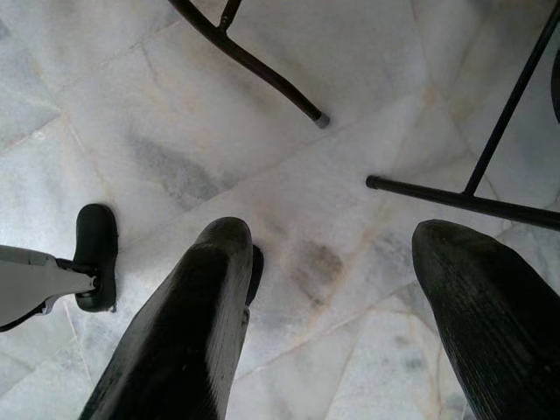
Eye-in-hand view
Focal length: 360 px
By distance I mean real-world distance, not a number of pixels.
Q: distance between the point at (358, 21) and the point at (87, 293)?
Answer:
68.3 centimetres
What's the camera's distance to the point at (20, 300)?
Answer:
42.1 centimetres
Give me the range from the camera to the point at (245, 371).
Answer:
66.0 centimetres
Give the 3D distance separating the point at (135, 31) and the point at (20, 300).
Answer:
50.1 centimetres
How far does the point at (437, 145) lie from the point of view of this shot?
Answer:
66.2 centimetres
How far does the camera sit from the point at (135, 31)?
Answer:
65.6 centimetres
